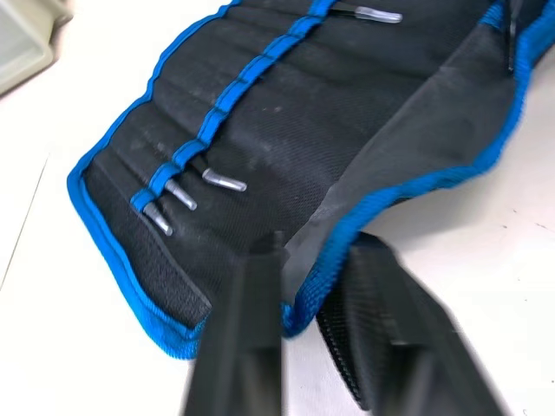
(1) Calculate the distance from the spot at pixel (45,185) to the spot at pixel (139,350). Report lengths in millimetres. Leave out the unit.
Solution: 151
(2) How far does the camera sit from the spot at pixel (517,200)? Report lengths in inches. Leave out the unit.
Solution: 4
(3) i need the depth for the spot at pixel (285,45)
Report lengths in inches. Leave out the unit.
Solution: 7
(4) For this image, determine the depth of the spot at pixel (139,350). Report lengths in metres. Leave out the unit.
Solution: 0.14
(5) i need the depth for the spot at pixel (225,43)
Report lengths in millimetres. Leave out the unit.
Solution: 203
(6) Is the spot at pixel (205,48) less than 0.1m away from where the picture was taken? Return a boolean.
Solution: false
